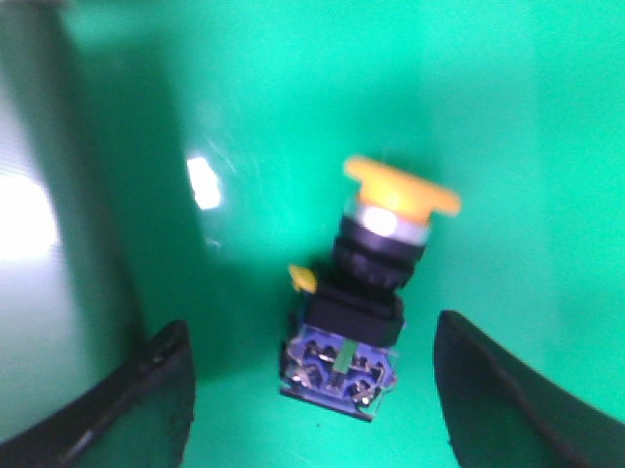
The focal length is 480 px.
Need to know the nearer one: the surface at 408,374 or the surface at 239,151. The surface at 239,151
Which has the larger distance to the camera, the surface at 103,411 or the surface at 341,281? The surface at 341,281
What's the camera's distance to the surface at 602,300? 191 millimetres
